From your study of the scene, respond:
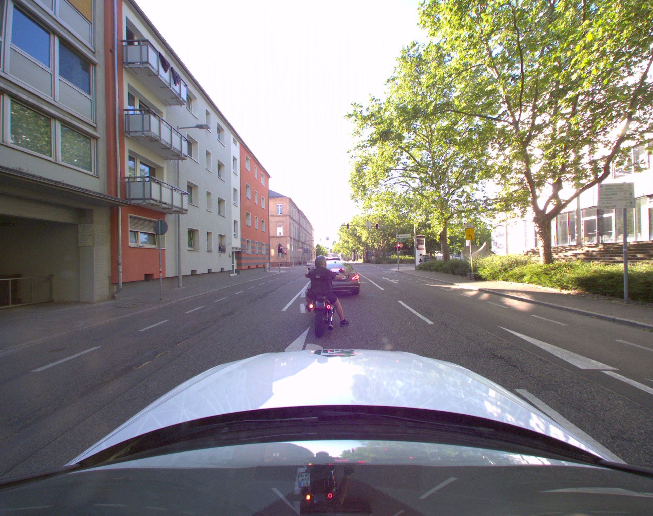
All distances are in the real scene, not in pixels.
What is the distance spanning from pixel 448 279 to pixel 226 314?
13.7 m

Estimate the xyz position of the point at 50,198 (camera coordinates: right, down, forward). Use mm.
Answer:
(-8634, -1766, 7527)

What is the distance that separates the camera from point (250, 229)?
974 inches

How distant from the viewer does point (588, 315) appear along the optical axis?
21.1 ft

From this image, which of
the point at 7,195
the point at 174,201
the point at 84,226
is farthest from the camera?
the point at 174,201

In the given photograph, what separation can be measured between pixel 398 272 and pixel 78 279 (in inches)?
912

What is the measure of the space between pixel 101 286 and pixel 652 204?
32.3 metres

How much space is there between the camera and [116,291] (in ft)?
31.3

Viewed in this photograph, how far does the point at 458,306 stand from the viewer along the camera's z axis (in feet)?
24.6

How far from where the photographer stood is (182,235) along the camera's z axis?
45.0ft

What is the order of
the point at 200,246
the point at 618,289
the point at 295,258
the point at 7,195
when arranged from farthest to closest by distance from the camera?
the point at 295,258, the point at 200,246, the point at 618,289, the point at 7,195

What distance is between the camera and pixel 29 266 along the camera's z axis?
29.8ft

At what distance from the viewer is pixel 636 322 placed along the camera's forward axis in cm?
547

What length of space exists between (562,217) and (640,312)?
27.2 metres

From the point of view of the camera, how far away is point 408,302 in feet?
27.0

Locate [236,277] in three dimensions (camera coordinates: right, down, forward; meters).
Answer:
(-8.08, 1.74, 20.98)

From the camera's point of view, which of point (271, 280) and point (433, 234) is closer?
point (271, 280)

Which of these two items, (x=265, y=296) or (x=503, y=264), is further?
(x=503, y=264)

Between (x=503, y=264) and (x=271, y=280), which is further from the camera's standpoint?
(x=271, y=280)

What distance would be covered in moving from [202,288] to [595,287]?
1699 cm

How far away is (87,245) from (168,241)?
12.2 ft

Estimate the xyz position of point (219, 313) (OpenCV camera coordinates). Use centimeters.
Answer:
(-337, 169, 736)

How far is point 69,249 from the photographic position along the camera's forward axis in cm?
907
